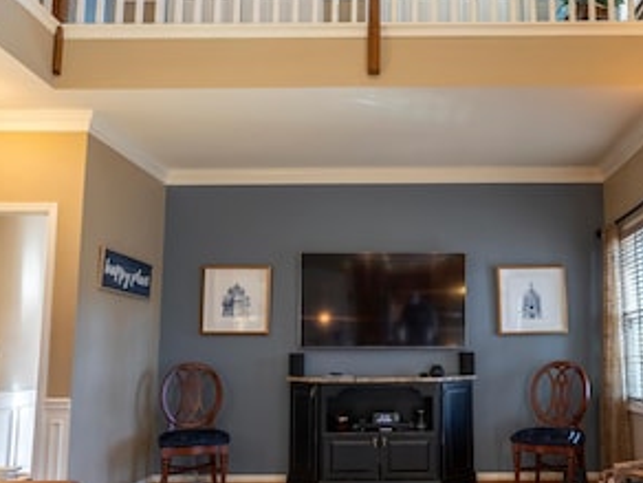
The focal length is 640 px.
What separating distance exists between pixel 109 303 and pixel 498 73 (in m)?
3.23

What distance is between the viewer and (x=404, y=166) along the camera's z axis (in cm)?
568

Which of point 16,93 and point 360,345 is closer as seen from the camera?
point 16,93

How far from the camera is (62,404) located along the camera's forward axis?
4514mm

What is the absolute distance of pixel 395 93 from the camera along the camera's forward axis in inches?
163

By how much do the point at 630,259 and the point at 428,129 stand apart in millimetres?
1845

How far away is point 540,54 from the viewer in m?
3.90

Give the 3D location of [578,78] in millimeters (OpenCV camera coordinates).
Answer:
(1608, -1020, 3818)

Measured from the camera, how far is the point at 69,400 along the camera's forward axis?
4.51 meters

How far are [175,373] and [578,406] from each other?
11.2 ft

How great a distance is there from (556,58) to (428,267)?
2.21 m

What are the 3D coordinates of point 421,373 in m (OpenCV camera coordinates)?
(0.88, 1.14, 5.38)

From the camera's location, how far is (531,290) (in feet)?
17.6

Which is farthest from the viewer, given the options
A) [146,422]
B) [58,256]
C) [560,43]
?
[146,422]

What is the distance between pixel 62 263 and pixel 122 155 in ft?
3.52

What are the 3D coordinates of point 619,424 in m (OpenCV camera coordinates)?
(2.26, 1.39, 4.44)

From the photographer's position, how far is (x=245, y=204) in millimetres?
5990

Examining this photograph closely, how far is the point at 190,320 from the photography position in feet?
19.3

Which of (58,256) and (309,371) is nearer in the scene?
(58,256)

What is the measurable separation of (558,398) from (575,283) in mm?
1022

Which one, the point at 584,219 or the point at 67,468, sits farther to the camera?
the point at 584,219

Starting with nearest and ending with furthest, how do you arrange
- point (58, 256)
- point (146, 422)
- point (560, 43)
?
point (560, 43), point (58, 256), point (146, 422)

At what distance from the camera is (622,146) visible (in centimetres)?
472
